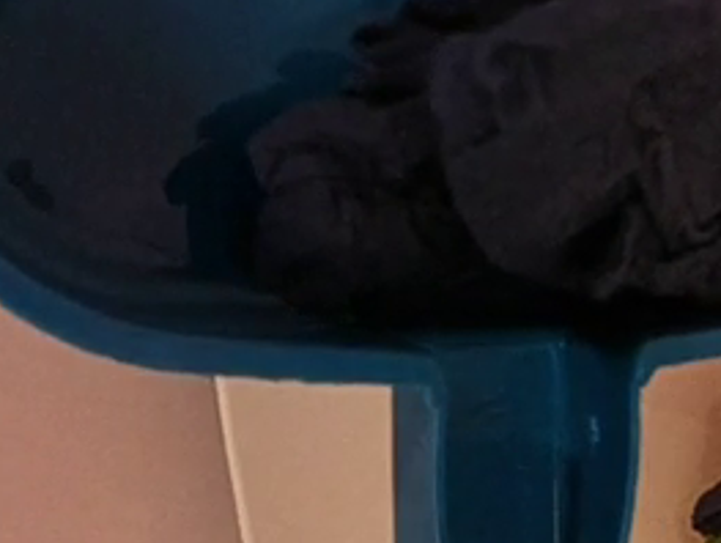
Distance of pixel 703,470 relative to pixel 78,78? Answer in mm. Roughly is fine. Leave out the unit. 362
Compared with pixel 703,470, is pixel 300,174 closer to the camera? yep
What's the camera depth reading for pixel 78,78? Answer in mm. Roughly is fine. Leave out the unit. 85
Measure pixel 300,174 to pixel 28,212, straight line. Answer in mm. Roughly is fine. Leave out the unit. 24
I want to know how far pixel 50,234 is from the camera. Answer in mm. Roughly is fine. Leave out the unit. 80
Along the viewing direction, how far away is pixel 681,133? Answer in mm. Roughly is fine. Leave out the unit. 78
